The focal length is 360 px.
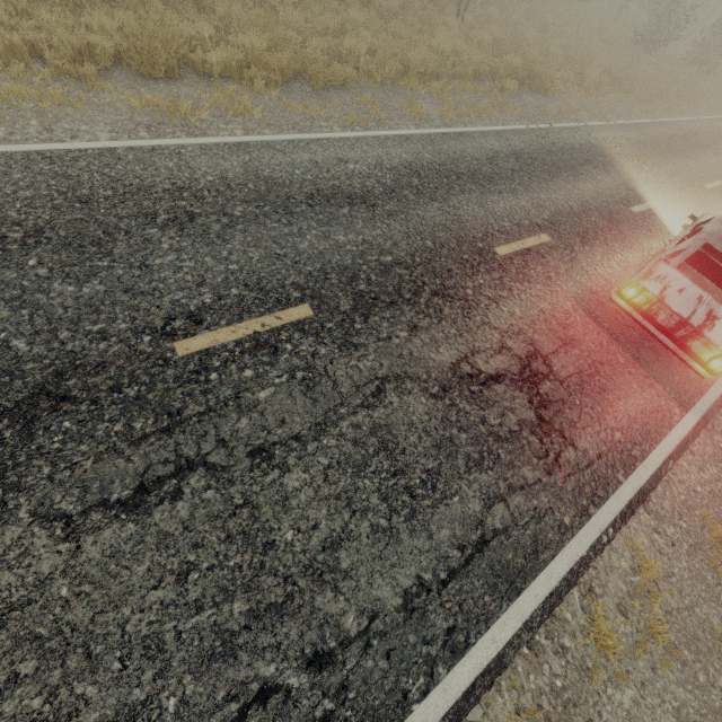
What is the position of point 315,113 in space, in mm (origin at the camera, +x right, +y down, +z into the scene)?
(-926, -5019, 7316)

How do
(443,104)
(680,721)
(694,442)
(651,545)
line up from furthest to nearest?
(443,104) > (694,442) > (651,545) > (680,721)

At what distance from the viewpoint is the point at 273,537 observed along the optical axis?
2947mm

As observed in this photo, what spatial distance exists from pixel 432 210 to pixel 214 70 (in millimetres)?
4876

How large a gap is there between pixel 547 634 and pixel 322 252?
4794 millimetres

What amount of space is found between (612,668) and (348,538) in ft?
9.16

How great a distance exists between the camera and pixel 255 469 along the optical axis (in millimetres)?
3160

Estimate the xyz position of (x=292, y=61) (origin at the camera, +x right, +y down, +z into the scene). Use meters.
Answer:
(-1.45, -6.37, 7.68)

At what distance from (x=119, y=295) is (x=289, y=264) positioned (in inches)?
73.5

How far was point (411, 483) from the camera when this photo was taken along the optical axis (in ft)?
11.5

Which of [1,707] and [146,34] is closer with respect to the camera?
[1,707]

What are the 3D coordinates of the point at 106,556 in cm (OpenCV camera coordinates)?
(-182, 140, 258)

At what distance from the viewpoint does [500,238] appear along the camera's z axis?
20.3 ft

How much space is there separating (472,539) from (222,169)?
574 centimetres

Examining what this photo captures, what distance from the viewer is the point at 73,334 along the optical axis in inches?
131

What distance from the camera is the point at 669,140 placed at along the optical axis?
12.5 metres

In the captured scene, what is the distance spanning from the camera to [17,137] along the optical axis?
187 inches

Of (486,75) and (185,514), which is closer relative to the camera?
(185,514)

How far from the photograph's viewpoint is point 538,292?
223 inches

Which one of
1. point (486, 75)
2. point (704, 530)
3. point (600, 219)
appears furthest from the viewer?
point (486, 75)

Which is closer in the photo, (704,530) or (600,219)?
(704,530)

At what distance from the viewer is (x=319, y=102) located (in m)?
7.62

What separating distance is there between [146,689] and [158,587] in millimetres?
564
